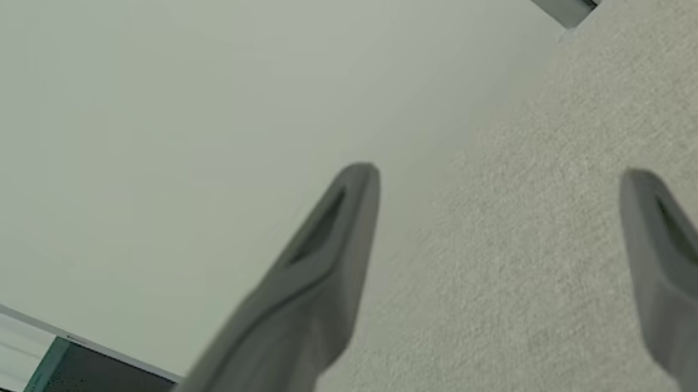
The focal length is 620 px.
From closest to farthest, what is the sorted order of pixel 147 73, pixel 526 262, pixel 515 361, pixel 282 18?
1. pixel 515 361
2. pixel 526 262
3. pixel 282 18
4. pixel 147 73

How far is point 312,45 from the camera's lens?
74.7cm

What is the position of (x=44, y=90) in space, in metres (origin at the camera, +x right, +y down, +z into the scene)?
(-0.375, -0.136, 0.875)

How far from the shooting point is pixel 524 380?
23.5 cm

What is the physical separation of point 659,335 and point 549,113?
10.73 inches

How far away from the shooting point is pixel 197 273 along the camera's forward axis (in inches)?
42.07

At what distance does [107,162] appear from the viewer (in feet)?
3.081

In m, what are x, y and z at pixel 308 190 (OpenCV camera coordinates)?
(-0.052, -0.009, 0.900)

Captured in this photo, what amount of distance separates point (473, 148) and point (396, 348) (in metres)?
0.144

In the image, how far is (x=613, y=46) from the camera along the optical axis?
1.019ft

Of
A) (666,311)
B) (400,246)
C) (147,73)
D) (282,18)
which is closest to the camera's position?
(666,311)

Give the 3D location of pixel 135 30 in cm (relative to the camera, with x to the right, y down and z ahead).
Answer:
(-24.4, -19.7, 78.6)

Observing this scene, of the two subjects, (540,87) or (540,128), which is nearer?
(540,128)

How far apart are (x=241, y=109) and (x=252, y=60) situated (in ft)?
0.253

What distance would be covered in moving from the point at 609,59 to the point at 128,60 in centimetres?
65.4

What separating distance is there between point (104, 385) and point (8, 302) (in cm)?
121.7

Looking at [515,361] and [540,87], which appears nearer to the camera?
[515,361]

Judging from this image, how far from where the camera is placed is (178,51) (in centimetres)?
79.2

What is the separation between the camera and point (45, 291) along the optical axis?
1166 millimetres

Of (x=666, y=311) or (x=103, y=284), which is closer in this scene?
(x=666, y=311)

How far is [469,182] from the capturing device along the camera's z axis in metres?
0.382

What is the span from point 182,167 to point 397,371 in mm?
649

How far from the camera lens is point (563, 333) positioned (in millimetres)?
226
